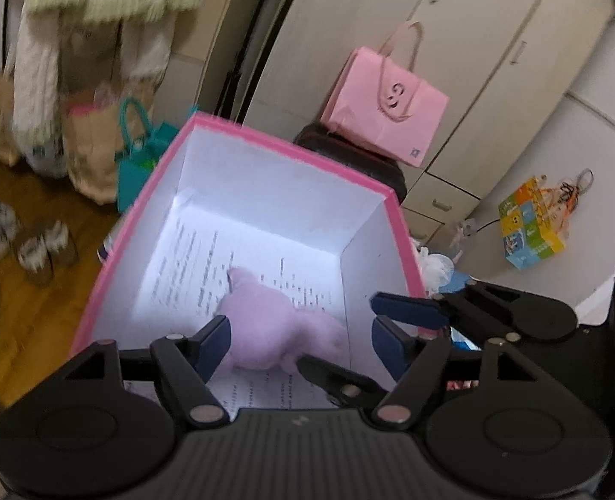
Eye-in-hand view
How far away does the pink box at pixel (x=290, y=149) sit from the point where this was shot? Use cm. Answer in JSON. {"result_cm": 27.4}
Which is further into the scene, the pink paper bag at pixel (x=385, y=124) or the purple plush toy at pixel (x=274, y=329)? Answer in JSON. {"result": "pink paper bag"}
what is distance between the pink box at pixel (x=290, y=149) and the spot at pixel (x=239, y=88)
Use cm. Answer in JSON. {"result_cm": 96.3}
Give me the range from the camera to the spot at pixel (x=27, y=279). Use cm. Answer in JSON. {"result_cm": 72.3}
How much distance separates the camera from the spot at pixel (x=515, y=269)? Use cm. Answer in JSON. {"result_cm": 97.5}
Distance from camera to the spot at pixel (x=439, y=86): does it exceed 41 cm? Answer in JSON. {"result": true}
